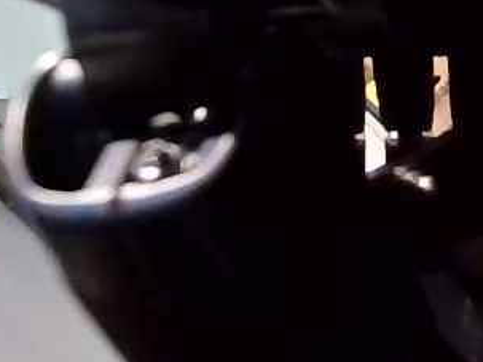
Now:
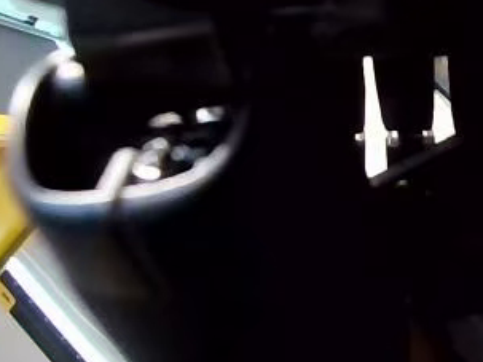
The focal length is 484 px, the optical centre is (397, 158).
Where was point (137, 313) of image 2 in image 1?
on the gripper
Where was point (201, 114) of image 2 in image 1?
moved
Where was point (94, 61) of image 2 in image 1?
on the gripper
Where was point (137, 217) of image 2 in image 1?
on the gripper
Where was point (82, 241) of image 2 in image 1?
on the gripper
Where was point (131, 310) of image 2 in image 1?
on the gripper
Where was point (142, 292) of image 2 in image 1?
on the gripper
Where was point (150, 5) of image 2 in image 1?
on the gripper
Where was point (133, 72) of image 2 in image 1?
on the gripper
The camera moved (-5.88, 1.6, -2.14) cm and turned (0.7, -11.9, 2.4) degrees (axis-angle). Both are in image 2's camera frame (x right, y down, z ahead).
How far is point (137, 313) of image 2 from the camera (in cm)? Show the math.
In image 1: it moves with the camera, so can't triangulate
Depth by eye: about 6.3 cm
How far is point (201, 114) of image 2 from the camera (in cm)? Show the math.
In image 1: it moved, so can't triangulate
Depth by eye: about 6.3 cm
